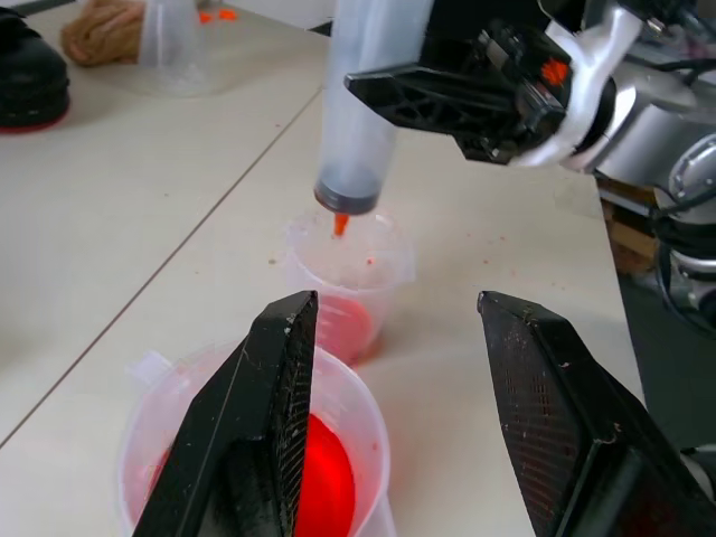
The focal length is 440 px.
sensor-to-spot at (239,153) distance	0.45 m.
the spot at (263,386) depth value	0.07 m.
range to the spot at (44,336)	0.27 m.
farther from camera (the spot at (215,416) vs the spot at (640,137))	The spot at (640,137).
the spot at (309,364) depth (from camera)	0.09 m.
